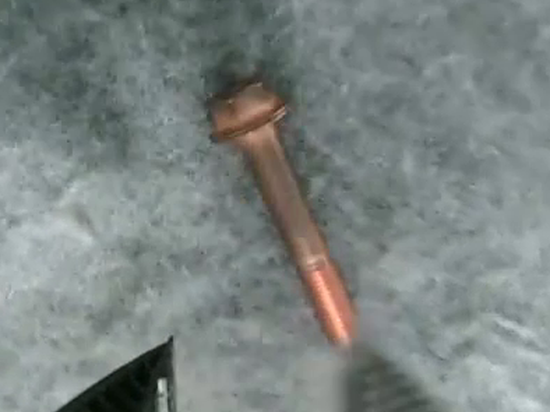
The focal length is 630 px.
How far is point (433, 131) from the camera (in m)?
0.16
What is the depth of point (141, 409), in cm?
11.2
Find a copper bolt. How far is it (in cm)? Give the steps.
Position in the image: (285, 201)
Endpoints: (230, 89), (351, 299)
Apparent size = sqrt((351 - 230)**2 + (299 - 89)**2) = 242 px
Actual size ~ 6.4 cm
Depth = focal length * actual size / apparent size = 630 * 6.4 / 242 = 16.7 cm
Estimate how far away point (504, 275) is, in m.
0.17
